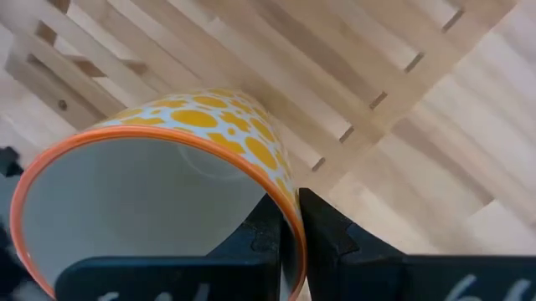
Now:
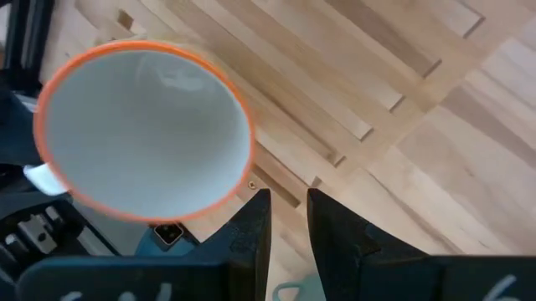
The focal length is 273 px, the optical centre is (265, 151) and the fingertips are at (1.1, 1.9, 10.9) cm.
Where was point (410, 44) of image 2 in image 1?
[358, 76]
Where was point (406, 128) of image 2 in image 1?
[358, 159]
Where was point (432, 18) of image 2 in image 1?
[376, 52]
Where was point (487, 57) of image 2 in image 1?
[428, 91]
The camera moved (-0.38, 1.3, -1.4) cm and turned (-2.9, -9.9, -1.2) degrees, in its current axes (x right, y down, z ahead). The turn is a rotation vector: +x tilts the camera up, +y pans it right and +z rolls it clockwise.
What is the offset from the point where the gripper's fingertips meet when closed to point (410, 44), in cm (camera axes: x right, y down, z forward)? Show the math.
In image 1: (358, 76)
Lens distortion: small
Without the rotation = (358, 76) rotated by (2.9, 9.9, 1.2) degrees = (419, 57)
Disparity in y = 57 - 44 = 13 px
Pixels from centre = 57 - 151 = -94 px
Depth = (focal length * move down - pixels from centre * move ahead) / disparity = (273 * 1.3 - (-94) * (-1.4)) / 13 = (354.9 - 131.6) / 13 = 223.3 / 13 = 17.2 cm
Right of the camera: about 9.3 cm
Down from the camera: about -6.8 cm
Offset = (right, down, depth) - fingertips = (9.3, -6.8, 17.2) - (1.1, 1.9, 10.9) = (8.2, -8.7, 6.3) cm
Between the fingers? no
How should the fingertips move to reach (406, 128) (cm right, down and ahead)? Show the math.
In image 1: (358, 159)
Lens distortion: small
Without the rotation = (358, 159) rotated by (2.9, 9.9, 1.2) degrees = (414, 148)
Disparity in y = 148 - 128 = 20 px
Pixels from centre = 148 - 151 = -3 px
Depth = (focal length * move down - pixels from centre * move ahead) / disparity = (273 * 1.3 - (-3) * (-1.4)) / 20 = (354.9 - 4.2) / 20 = 350.7 / 20 = 17.5 cm
Right of the camera = (x - centre x) * depth / focal length = (406 - 265) * 17.5 / 273 = 9.0 cm
Down from the camera = (y - centre y) * depth / focal length = (128 - 151) * 17.5 / 273 = -1.5 cm
Offset = (right, down, depth) - fingertips = (9.0, -1.5, 17.5) - (1.1, 1.9, 10.9) = (7.9, -3.4, 6.6) cm
Between the fingers? no
